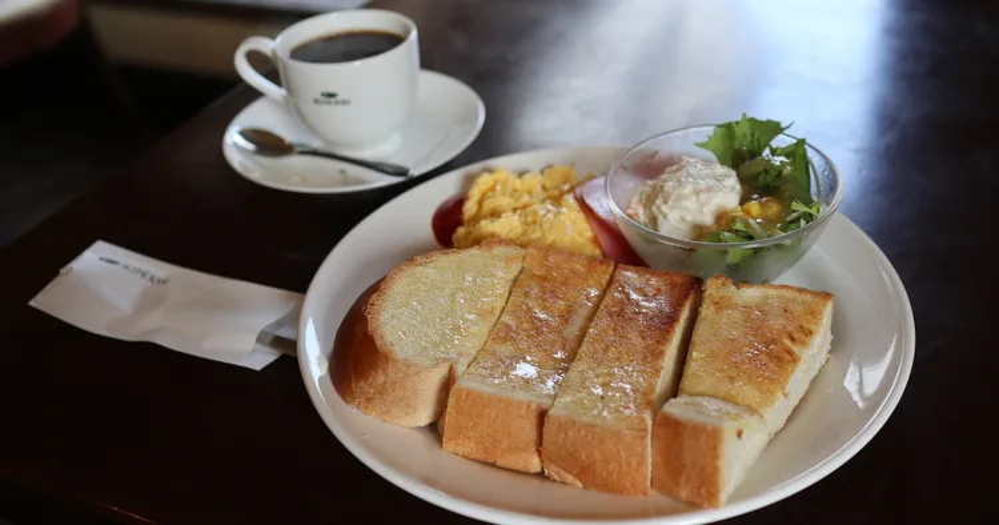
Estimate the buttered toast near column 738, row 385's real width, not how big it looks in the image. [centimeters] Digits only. 4.5
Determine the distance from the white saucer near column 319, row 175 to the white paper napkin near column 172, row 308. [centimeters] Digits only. 12.5
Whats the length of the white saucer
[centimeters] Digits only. 14.2
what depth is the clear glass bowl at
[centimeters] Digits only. 52.0
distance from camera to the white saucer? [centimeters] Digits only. 64.5
